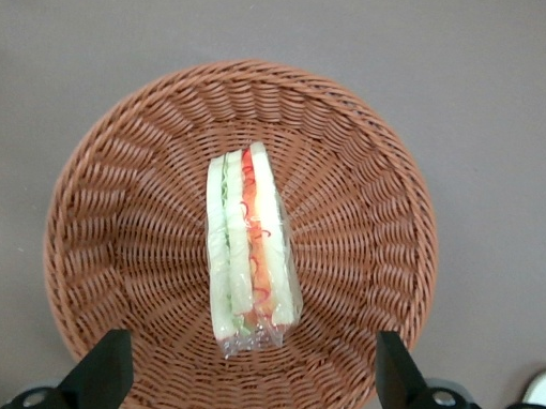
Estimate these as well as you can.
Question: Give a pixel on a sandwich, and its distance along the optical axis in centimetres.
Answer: (251, 253), 25.2 centimeters

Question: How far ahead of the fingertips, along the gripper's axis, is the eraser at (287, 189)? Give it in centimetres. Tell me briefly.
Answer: There isn't an eraser in this view.

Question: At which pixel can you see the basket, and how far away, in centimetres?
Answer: (135, 210), 34.3 centimeters

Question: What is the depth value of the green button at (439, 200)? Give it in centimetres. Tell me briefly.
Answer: I can't spot any green button.

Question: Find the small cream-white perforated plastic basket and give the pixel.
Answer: This image doesn't seem to have a small cream-white perforated plastic basket in it.

